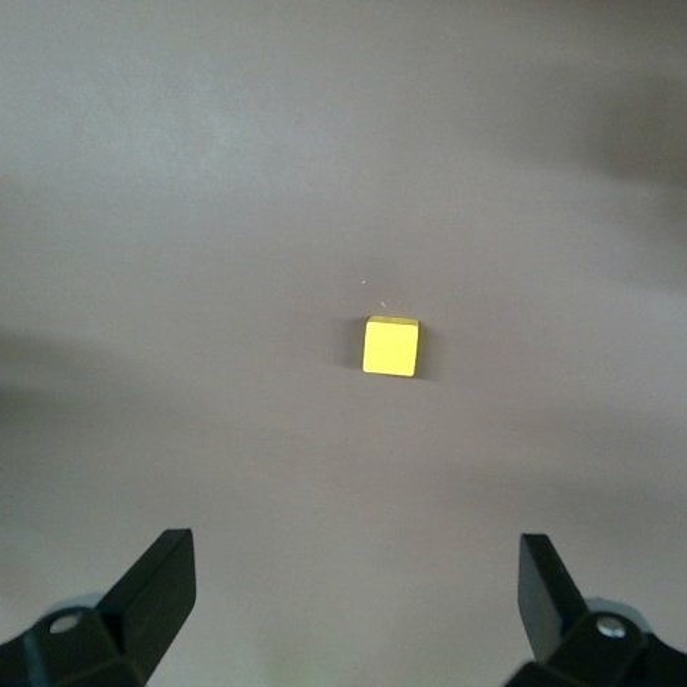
- Ignoring left-right and up-down, how far ahead of the fingers along the tool axis is the block? In centimetres, please. No need to be exact. Number only.
= 37
